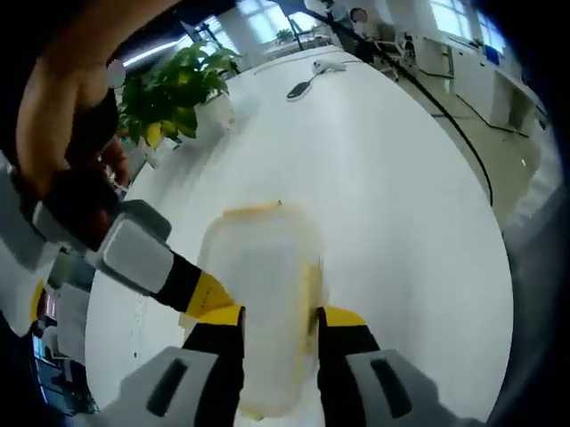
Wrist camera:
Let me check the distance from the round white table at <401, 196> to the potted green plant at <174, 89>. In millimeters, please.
Roughly 483 millimeters in a straight line.
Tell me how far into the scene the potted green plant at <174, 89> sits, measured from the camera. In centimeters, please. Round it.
Its depth is about 30 centimeters.
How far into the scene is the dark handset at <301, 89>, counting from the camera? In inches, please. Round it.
The depth is 17 inches.
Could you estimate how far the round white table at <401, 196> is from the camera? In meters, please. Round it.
Approximately 0.19 meters.
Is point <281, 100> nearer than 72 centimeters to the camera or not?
yes
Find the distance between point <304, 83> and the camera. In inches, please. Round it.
Approximately 18 inches.
